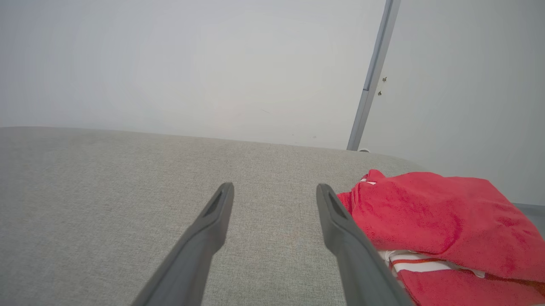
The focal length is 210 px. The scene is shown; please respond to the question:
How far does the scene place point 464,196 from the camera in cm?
22.2

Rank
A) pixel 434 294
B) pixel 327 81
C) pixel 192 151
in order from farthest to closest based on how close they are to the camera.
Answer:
pixel 327 81 → pixel 192 151 → pixel 434 294

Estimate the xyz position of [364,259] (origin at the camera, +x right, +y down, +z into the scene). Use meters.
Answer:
(0.030, 0.035, 0.069)

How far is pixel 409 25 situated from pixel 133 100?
78.4cm

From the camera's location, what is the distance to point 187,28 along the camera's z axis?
498 mm

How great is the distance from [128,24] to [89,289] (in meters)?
0.57

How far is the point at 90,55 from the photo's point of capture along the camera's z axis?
1.778 ft

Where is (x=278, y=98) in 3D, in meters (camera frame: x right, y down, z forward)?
(0.016, -0.146, 0.567)

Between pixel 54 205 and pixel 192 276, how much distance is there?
30.6cm

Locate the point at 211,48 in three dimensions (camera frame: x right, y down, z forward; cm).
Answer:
(-15.1, -26.1, 51.9)

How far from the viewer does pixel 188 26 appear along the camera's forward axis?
0.50 m

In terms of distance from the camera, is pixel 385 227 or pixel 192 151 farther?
pixel 192 151

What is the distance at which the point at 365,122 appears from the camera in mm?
660

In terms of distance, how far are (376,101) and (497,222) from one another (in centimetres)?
48.3

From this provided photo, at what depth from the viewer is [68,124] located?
0.64 meters

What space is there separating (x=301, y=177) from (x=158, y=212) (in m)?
0.20

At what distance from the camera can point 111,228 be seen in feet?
0.74

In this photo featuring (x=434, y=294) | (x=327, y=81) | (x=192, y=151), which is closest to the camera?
(x=434, y=294)

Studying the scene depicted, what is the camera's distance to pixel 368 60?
1.693ft

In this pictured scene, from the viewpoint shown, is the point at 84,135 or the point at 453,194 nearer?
the point at 453,194

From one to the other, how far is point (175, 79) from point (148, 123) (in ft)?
0.54

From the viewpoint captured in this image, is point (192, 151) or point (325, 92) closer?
point (192, 151)

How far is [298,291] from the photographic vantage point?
18.7cm
